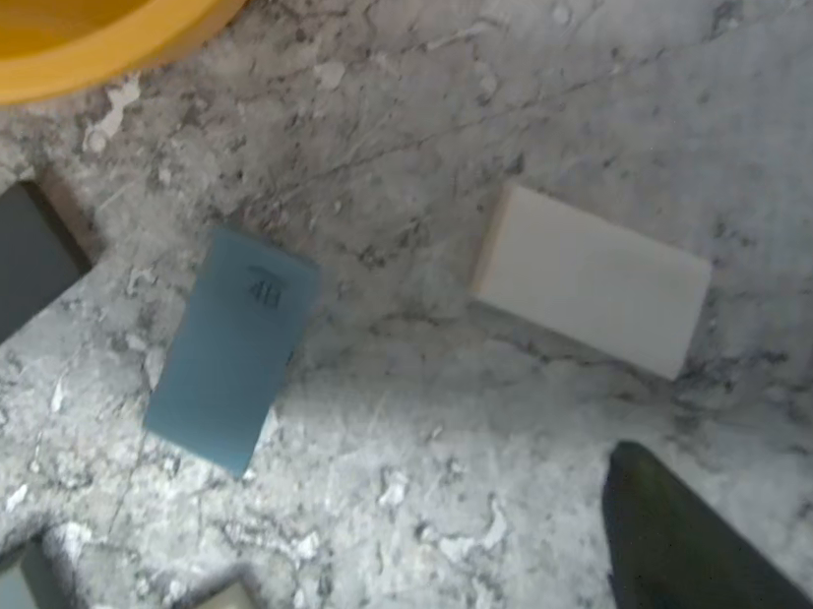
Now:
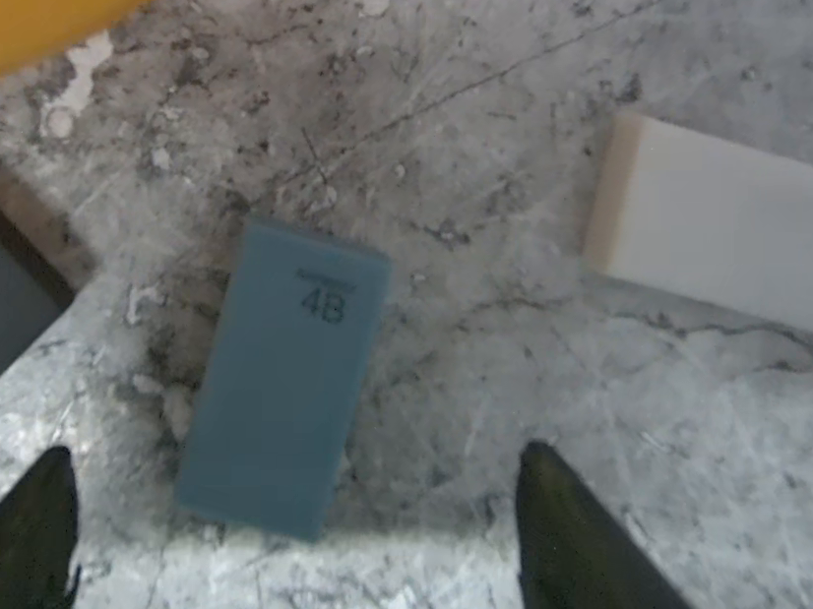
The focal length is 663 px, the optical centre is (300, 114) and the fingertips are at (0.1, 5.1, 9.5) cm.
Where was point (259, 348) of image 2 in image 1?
[214, 322]
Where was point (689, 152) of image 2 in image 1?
[545, 213]
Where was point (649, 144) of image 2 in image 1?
[514, 203]
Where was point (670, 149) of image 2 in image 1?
[530, 208]
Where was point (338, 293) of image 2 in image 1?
[276, 286]
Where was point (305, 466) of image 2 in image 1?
[238, 420]
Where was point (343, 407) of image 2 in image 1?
[271, 376]
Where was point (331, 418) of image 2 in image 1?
[260, 384]
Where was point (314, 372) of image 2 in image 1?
[252, 346]
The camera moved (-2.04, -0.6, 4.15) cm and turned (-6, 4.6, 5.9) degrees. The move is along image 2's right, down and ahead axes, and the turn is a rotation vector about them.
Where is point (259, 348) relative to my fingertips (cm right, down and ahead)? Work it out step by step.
Same point in image 1: (214, 322)
Lens distortion: small
With the camera's turn undone = (214, 322) rotated by (6, -4.6, -5.9) degrees = (180, 260)
Parallax in y = 260 − 348 = -88 px
Pixels from centre = 260 − 114 = 146 px
Depth = (focal length × move down − pixels from centre × move ahead) / parallax = (663 × (-0.6) − 146 × 4.15) / (-88) = (-397.8 − 605.9) / (-88) = -1003.7 / (-88) = 11.4 cm
Right of the camera ≈ -0.7 cm
Down from the camera ≈ 3.8 cm
Offset = (right, down, depth) − fingertips = (-0.7, 3.8, 11.4) − (0.1, 5.1, 9.5) = (-0.8, -1.3, 1.9) cm
Is that point where the fingertips would close? no
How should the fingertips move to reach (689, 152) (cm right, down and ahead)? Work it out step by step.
Same point in image 1: (545, 213)
Lens distortion: small
With the camera's turn undone = (545, 213) rotated by (6, -4.6, -5.9) degrees = (489, 119)
Parallax in x = 489 − 689 = -200 px
Pixels from centre = 489 − 300 = 189 px
Depth = (focal length × move right − pixels from centre × move ahead) / parallax = (663 × (-2.04) − 189 × 4.15) / (-200) = (-1352.52 − 784.35) / (-200) = -2136.87 / (-200) = 10.7 cm
Right of the camera = (x − centre x) × depth / focal length = (689 − 300) × 10.7 / 663 = 6.3 cm
Down from the camera = (y − centre y) × depth / focal length = (152 − 114) × 10.7 / 663 = 0.6 cm
Offset = (right, down, depth) − fingertips = (6.3, 0.6, 10.7) − (0.1, 5.1, 9.5) = (6.2, -4.5, 1.2) cm
Is that point where the fingertips would close? no
